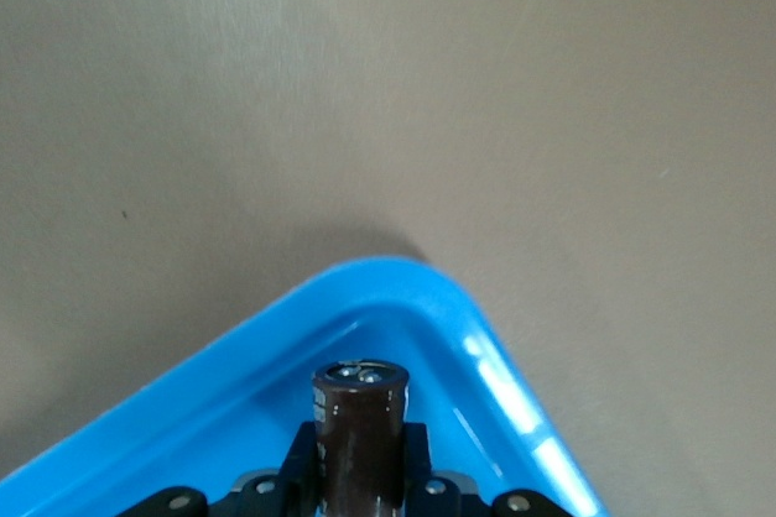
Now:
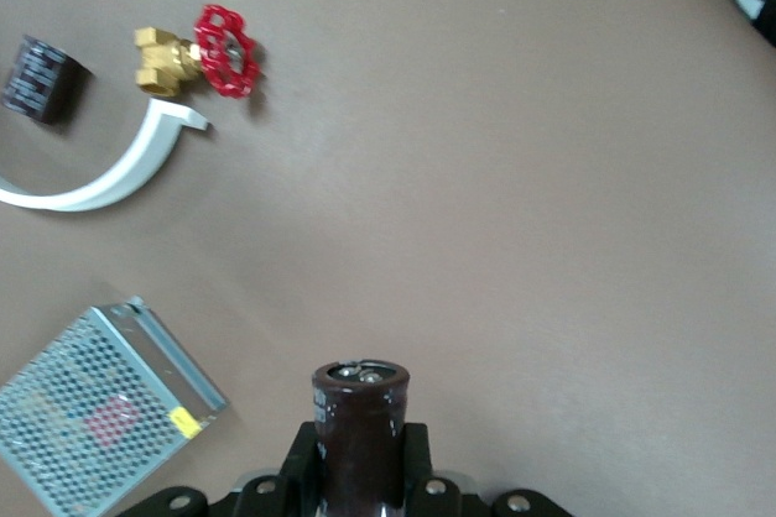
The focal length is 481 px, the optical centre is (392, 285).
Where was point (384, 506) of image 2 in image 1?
moved
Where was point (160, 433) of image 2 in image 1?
out of view
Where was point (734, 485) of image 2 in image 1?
[763, 279]
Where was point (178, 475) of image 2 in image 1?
out of view
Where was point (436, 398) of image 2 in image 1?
[260, 16]
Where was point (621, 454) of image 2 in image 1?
[589, 191]
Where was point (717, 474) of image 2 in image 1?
[740, 255]
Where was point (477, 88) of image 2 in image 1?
out of view
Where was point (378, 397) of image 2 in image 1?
moved
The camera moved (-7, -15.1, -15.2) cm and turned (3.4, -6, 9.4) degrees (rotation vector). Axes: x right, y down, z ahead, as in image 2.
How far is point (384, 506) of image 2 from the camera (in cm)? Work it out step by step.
Match in image 1: it moved, so can't triangulate
Depth ≈ 13.5 cm
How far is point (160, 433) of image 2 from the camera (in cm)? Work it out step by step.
Match in image 1: out of view, so can't triangulate
Depth ≈ 29.1 cm
